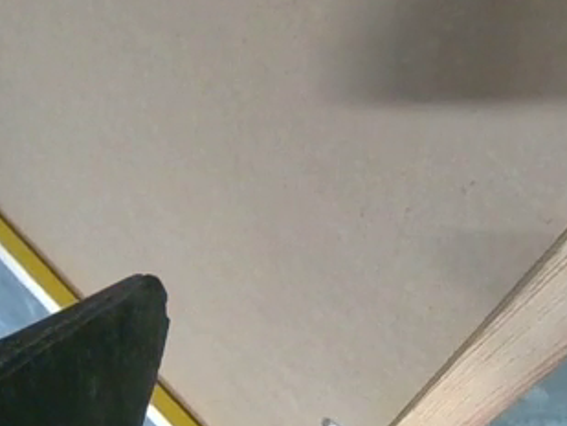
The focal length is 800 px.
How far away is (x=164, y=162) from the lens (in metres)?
0.242

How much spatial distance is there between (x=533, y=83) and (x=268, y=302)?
130mm

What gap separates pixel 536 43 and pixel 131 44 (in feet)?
0.412

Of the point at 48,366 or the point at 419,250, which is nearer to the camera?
the point at 48,366

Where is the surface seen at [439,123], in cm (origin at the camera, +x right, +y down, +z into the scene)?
(3.1, -1.7, 15.2)

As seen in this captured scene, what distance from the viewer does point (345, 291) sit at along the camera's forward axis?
0.208m

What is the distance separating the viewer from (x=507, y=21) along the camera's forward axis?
5.03 inches

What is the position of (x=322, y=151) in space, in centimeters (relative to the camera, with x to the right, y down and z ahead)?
(1.0, -1.4, 18.4)

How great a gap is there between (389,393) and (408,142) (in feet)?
0.288

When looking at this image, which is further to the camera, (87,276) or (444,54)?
(87,276)

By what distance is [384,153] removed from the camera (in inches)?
6.63

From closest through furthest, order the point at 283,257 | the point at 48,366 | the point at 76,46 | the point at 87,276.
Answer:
the point at 48,366 → the point at 283,257 → the point at 76,46 → the point at 87,276

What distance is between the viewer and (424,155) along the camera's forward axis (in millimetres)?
159

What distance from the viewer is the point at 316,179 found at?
19.1 cm

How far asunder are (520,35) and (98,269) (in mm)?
232

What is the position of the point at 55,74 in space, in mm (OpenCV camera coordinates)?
(-69, -43, 262)

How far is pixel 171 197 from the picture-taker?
25.0 centimetres

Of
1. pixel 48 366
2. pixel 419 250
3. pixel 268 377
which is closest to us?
pixel 48 366

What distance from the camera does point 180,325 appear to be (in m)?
0.299

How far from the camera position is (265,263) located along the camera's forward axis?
23.1 cm

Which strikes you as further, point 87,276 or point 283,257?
point 87,276

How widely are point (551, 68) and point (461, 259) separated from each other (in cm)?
5.5

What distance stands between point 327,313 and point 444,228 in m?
0.063
